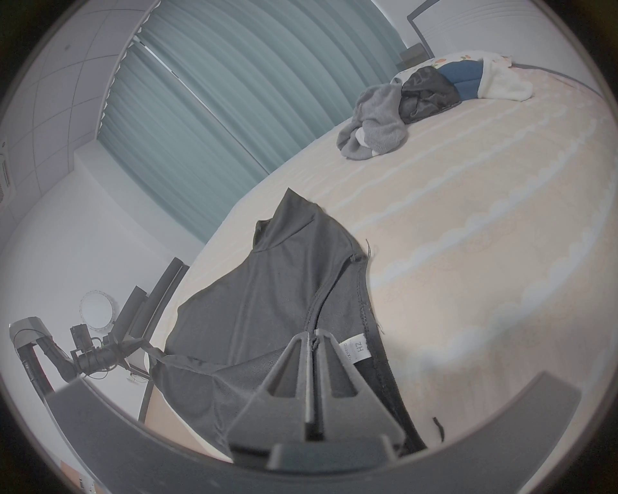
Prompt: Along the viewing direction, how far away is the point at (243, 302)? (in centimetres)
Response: 25

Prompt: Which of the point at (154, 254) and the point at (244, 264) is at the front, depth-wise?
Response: point at (244, 264)

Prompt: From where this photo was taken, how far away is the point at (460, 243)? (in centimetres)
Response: 11

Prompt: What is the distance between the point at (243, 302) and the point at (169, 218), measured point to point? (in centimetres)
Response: 263

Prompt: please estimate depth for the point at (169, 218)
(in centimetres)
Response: 198

